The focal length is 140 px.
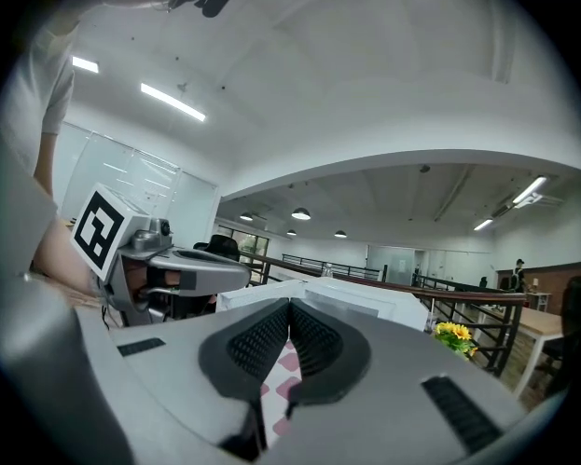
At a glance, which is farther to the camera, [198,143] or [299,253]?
[299,253]

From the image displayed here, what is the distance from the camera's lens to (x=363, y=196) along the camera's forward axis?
378.5cm

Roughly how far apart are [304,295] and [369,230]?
216.47 inches

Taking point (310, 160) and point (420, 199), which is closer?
point (310, 160)

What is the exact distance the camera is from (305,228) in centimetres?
648.3

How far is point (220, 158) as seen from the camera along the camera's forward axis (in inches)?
119.53

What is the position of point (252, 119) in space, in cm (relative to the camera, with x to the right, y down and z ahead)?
(-77.9, -228.9, 235.3)

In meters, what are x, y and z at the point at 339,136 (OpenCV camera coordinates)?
(0.602, -1.175, 1.470)

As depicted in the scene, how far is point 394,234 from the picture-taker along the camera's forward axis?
4581 millimetres

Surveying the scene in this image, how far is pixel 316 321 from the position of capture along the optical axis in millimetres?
75

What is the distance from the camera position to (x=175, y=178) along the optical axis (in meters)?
2.392

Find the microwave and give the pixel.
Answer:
(352, 295)

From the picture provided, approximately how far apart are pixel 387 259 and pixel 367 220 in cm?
193.3

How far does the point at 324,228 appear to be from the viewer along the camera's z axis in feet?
20.418

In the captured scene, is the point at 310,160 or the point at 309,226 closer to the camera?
the point at 310,160

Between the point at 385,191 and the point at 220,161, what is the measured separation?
433.2 centimetres

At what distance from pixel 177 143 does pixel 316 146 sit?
298.9 centimetres

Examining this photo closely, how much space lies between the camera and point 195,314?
0.142 m
